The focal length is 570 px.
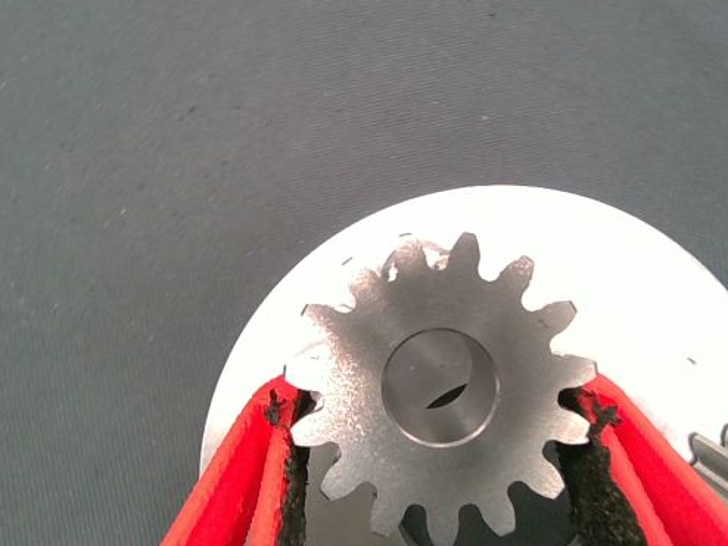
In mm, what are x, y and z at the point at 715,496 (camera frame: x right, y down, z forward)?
(41, 26, 65)

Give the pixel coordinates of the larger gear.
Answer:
(442, 385)

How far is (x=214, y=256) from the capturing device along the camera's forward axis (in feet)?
0.45

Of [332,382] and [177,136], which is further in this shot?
[177,136]

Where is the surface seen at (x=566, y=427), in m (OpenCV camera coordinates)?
(0.027, 0.021, 0.076)

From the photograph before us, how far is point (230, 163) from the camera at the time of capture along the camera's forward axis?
13.5 centimetres

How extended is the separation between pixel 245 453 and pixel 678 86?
0.13 metres

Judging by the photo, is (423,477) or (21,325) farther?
(21,325)

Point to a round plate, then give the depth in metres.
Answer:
[700,319], 0.130 metres

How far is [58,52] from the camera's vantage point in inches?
5.24

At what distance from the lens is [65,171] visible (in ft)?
0.44

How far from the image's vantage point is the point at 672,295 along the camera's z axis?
130mm

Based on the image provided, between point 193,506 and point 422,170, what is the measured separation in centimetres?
9.2

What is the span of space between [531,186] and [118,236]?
100 millimetres

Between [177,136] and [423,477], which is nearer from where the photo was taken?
[423,477]

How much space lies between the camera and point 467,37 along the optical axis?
0.13 meters

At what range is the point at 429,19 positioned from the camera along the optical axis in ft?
0.43

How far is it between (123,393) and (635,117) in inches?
5.55

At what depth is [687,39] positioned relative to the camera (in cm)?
13.2
